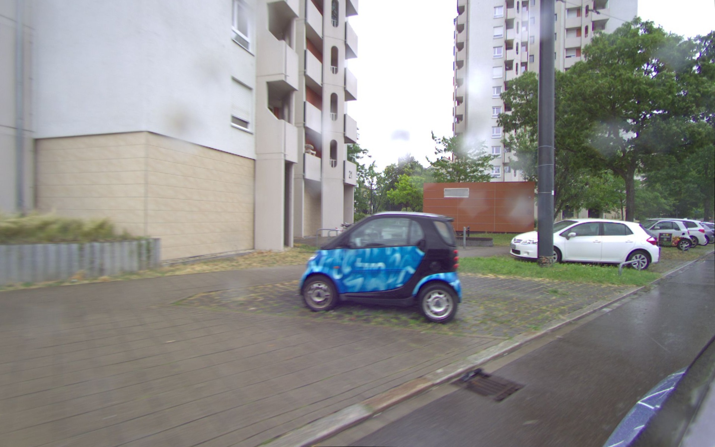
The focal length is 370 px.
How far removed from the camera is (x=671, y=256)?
15107 millimetres

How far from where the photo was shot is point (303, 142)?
63.9ft

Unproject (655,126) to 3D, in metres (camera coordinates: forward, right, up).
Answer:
(13.79, 11.28, 3.33)

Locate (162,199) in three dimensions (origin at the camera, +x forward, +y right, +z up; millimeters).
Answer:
(9258, -4772, 469)

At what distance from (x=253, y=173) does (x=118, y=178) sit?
181 inches

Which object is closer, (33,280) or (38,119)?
(33,280)

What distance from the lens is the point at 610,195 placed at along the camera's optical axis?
3111 cm

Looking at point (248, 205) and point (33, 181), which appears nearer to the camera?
point (33, 181)

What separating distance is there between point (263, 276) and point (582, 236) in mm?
9839

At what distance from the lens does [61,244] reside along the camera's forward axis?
7.27 metres

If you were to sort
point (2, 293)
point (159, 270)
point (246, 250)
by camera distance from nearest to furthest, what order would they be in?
point (2, 293) < point (159, 270) < point (246, 250)

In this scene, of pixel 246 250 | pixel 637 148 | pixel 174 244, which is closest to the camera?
pixel 174 244

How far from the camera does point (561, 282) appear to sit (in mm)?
8501

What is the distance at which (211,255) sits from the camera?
10.7m

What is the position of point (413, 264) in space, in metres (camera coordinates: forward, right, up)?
(5.44, 0.90, -0.64)

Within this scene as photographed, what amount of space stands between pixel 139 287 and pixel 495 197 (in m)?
23.5

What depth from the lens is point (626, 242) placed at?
1138 cm

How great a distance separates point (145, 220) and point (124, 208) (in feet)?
2.32

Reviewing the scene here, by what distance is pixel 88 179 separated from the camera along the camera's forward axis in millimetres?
9437

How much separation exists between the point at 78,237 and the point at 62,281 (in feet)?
2.96

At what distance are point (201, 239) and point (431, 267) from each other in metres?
7.59

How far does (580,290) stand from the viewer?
7703 mm

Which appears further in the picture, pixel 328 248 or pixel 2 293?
pixel 2 293
